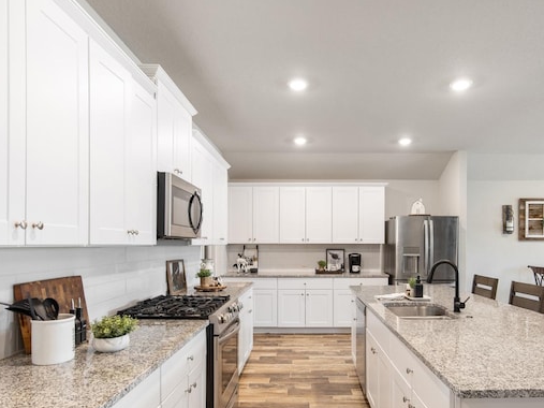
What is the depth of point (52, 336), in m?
1.39
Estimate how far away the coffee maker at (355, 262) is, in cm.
586.7
